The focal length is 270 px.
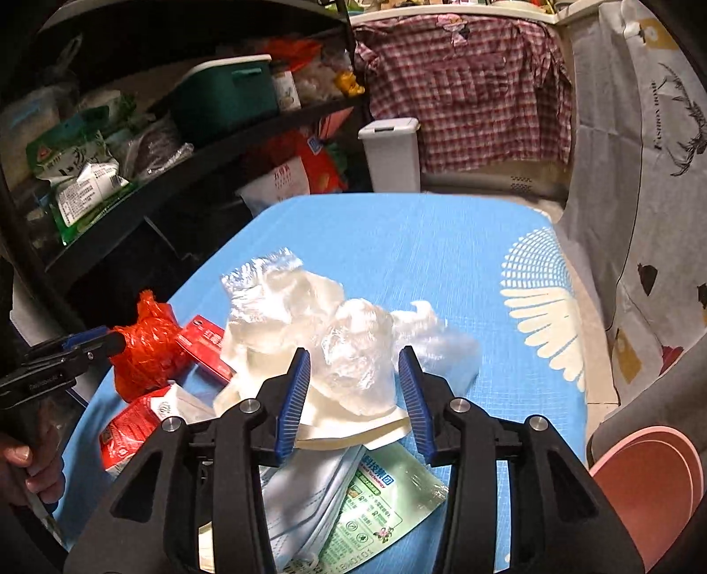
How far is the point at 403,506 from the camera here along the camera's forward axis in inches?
4.34

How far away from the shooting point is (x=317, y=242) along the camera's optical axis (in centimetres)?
34.4

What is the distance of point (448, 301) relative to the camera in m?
0.229

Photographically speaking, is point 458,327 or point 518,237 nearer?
point 458,327

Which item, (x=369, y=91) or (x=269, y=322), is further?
(x=369, y=91)

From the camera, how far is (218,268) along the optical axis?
1.142 feet

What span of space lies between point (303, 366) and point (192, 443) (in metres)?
0.055

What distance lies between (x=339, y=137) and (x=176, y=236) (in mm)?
757

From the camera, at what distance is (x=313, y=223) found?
0.385m

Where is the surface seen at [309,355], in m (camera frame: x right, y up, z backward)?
(-0.021, -0.032, -0.127)

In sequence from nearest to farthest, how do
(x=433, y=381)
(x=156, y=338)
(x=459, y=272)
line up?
1. (x=433, y=381)
2. (x=156, y=338)
3. (x=459, y=272)

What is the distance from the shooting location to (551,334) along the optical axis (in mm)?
174

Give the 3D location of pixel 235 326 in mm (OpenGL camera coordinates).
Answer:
(-72, -23, -154)

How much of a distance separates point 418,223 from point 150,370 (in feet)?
1.107

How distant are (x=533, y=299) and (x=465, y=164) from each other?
0.933 meters

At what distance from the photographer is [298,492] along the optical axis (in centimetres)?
10.1

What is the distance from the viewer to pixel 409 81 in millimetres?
789

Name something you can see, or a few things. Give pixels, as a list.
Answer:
- pink bin [648, 486]
